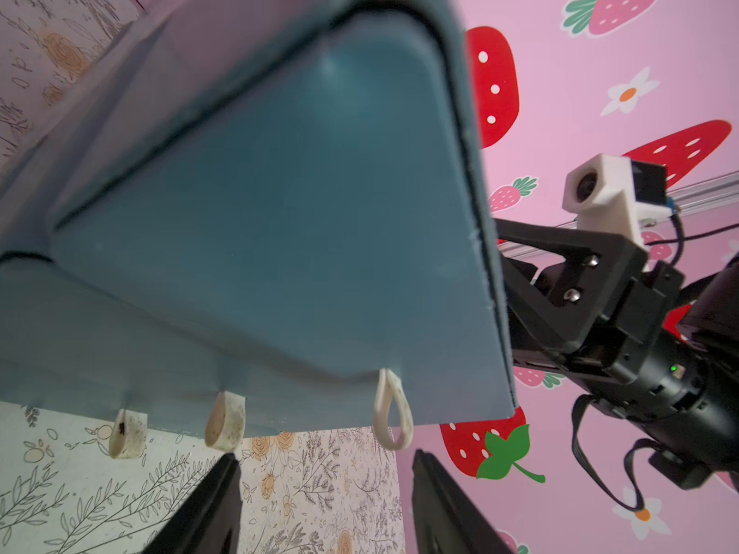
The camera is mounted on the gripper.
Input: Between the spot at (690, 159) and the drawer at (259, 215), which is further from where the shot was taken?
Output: The spot at (690, 159)
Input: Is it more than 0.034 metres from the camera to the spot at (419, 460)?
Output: Yes
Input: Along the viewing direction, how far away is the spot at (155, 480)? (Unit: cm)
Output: 18.5 centimetres
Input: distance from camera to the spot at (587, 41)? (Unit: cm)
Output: 44.4 centimetres
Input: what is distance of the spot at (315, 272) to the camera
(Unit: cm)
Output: 6.0 centimetres
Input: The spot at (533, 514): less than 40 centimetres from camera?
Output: No
